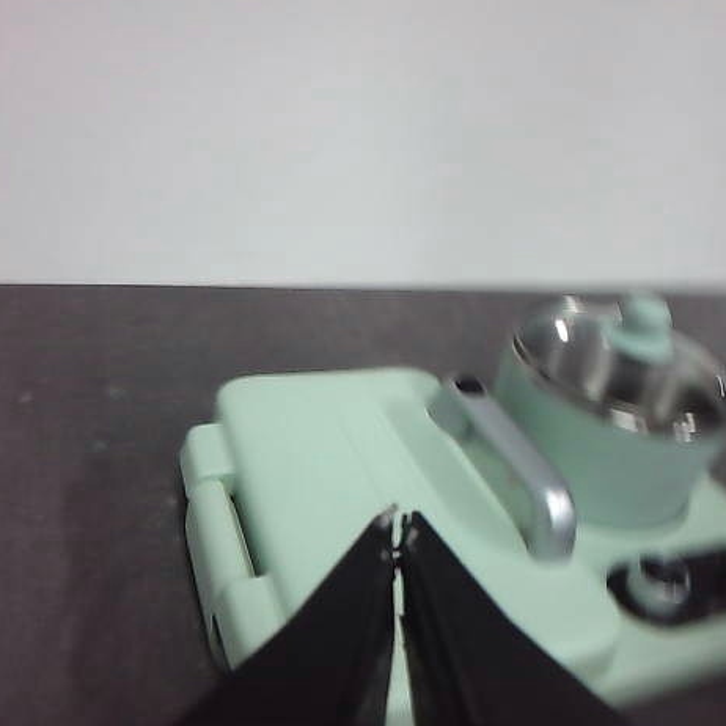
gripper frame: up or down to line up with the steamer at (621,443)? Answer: Down
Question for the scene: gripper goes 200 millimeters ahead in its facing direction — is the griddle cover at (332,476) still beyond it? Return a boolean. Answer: True
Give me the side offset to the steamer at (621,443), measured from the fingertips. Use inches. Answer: 5.2 inches right
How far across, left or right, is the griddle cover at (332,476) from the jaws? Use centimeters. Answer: 3.9 centimeters left
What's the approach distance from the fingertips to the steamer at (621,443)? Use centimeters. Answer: 27.9 centimeters
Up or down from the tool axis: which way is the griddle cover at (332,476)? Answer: Down
